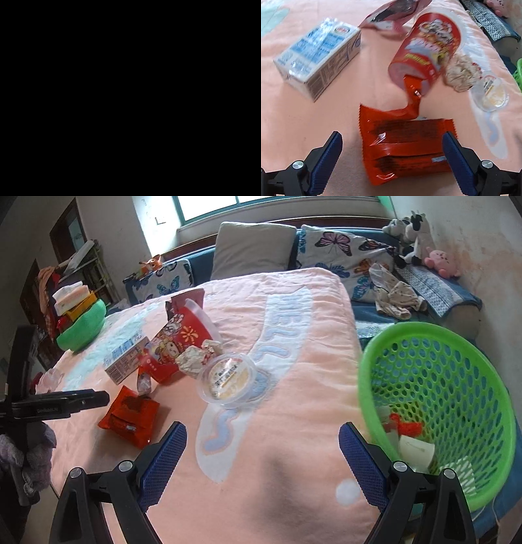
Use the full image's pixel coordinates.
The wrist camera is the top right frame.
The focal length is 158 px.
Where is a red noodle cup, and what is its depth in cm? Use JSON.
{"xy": [427, 51], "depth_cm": 16.7}
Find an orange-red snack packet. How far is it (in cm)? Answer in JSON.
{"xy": [407, 145], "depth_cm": 14.8}
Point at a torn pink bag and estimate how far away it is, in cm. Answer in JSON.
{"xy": [396, 13], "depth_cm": 21.7}
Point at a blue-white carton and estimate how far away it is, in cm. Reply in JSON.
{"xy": [320, 59], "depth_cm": 15.7}
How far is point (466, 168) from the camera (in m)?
0.072
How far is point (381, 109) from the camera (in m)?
0.186
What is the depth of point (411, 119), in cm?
16.9
